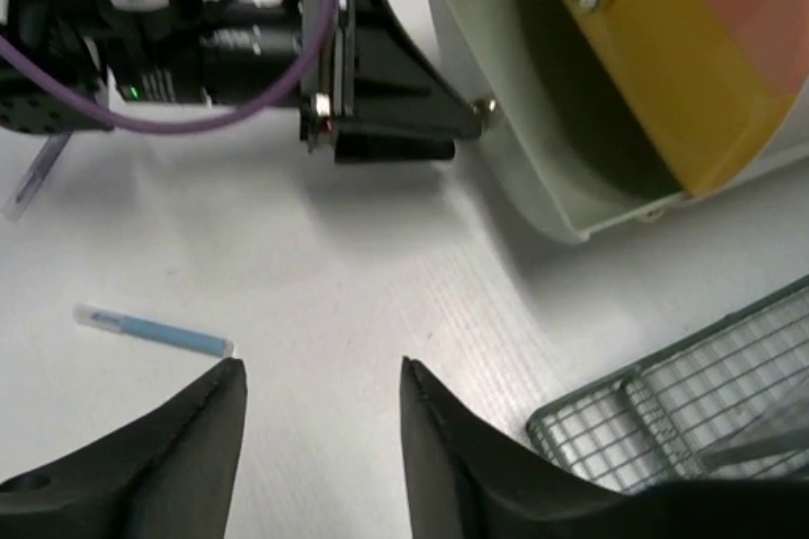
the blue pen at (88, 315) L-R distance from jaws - left by 18.1 cm
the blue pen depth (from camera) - 43.9 cm
